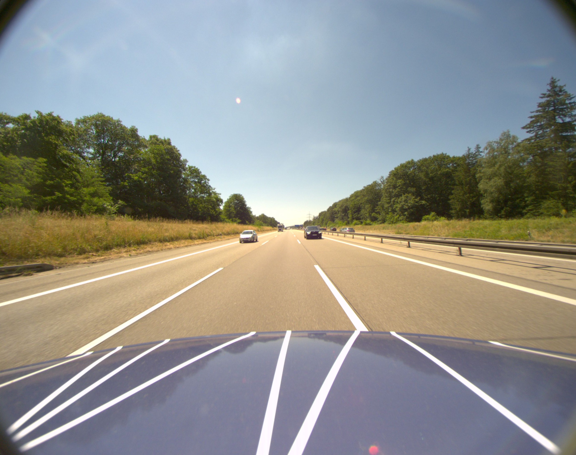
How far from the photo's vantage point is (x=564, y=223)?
2166 cm

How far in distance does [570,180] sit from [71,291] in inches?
2526

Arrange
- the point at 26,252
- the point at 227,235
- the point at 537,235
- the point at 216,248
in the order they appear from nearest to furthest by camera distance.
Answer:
the point at 26,252 < the point at 216,248 < the point at 537,235 < the point at 227,235

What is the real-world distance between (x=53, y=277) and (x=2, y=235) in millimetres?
3925

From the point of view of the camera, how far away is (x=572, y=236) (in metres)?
19.7

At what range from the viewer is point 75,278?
7.93m

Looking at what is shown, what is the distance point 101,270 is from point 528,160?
6708 centimetres

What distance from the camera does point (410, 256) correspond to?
32.9 feet

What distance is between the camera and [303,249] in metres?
14.9

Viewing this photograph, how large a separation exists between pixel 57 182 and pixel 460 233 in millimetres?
52375

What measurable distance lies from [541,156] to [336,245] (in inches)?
2232

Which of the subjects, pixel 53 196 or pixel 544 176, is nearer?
pixel 53 196

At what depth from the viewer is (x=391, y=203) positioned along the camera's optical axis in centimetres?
7495

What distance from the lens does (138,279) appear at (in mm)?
7318

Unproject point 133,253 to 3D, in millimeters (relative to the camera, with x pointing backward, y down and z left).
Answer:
(-14463, 1696, 11101)

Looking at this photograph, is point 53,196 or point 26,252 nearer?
point 26,252

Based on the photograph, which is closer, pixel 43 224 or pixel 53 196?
pixel 43 224

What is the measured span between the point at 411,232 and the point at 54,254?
51958 mm

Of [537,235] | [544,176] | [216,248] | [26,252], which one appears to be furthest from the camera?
[544,176]

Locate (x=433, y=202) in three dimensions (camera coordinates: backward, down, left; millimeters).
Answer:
(-66937, -9017, -47663)

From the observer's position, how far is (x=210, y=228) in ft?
115

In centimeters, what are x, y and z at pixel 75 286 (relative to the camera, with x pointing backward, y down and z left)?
(-664, 187, 700)

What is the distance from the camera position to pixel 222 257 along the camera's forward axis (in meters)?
12.1
